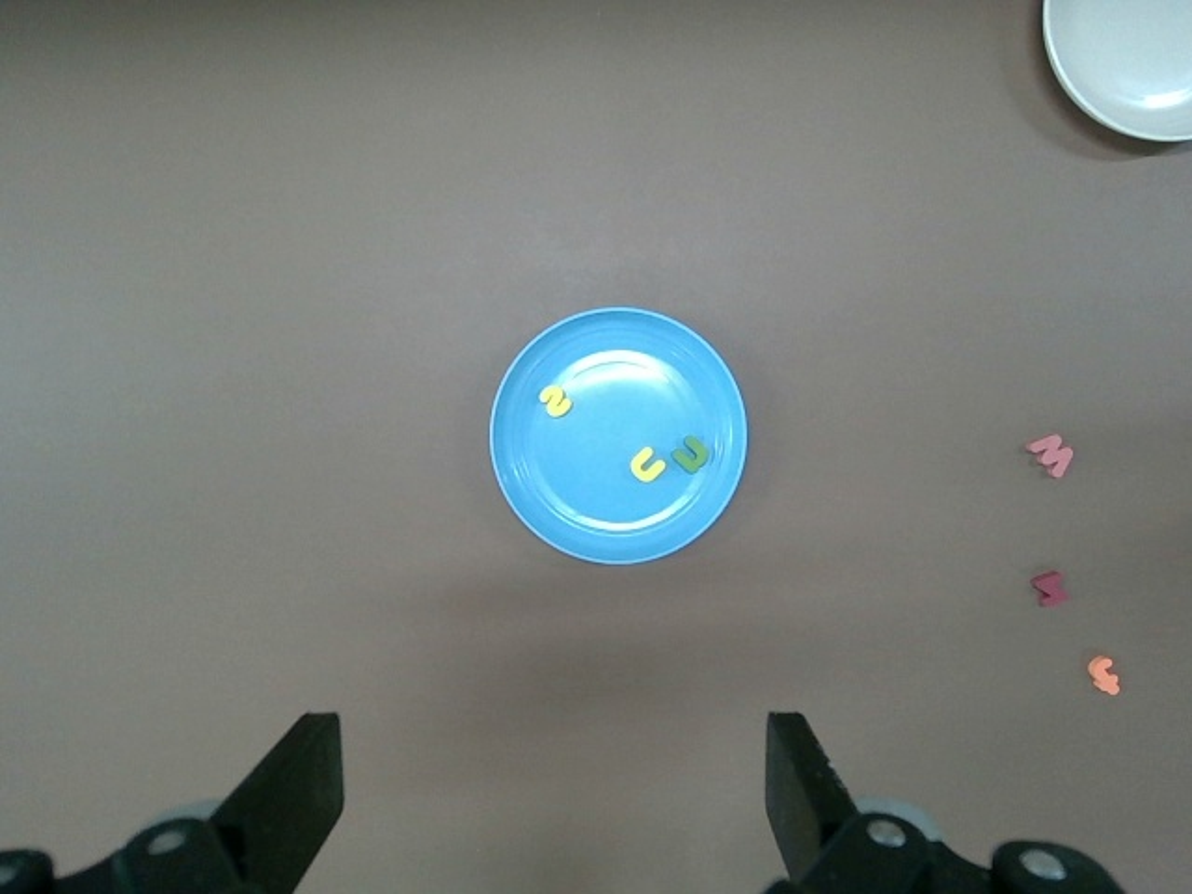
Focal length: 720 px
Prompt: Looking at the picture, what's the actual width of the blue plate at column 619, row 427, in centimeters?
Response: 19.6 centimeters

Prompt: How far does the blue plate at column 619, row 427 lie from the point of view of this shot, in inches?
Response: 22.5 inches

